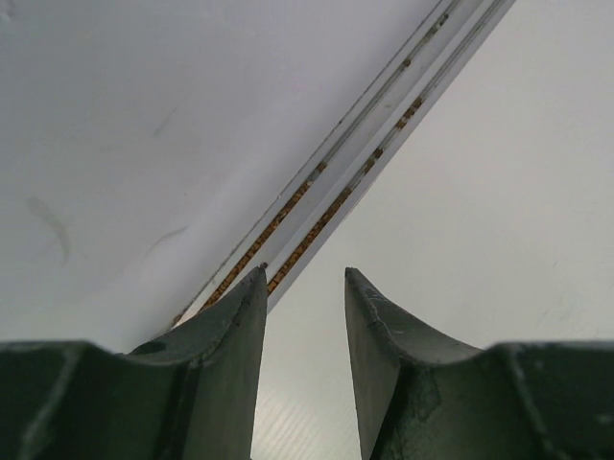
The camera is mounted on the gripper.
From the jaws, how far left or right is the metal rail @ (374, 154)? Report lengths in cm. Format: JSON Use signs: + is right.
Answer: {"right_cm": 7}
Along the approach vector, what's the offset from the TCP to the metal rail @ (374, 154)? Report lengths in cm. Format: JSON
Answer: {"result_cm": 22}
